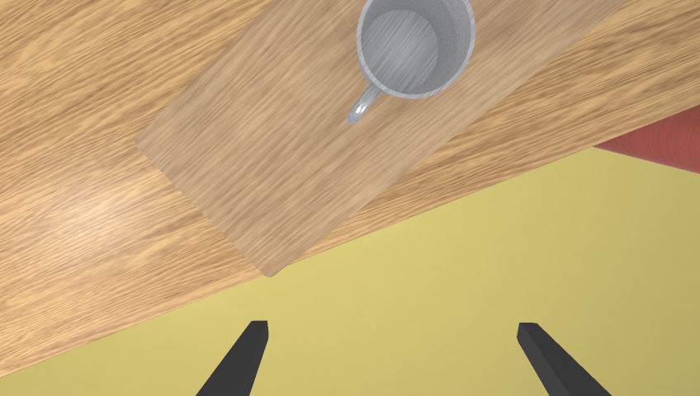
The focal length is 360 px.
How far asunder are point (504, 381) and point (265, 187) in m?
1.401

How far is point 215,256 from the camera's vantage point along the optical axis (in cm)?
41.3

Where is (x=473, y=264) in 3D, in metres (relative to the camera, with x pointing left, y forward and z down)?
(-0.426, 1.231, 0.229)

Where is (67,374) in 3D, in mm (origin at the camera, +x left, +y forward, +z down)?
(1128, 1423, 706)

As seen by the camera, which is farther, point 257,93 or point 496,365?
point 496,365

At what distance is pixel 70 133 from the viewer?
37.5cm

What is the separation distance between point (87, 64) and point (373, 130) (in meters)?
0.292

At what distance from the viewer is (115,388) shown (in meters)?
1.437

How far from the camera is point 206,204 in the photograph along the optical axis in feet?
1.287

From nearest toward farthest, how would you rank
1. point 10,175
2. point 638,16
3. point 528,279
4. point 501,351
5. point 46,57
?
point 638,16 → point 46,57 → point 10,175 → point 528,279 → point 501,351

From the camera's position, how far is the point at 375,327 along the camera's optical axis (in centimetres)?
131.7

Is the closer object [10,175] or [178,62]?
[178,62]

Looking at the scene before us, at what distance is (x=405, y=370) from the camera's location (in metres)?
1.370

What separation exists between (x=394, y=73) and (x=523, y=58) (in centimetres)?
12.3

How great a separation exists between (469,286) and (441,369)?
366 millimetres

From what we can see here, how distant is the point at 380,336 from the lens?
132.8cm

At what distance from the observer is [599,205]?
1156 mm
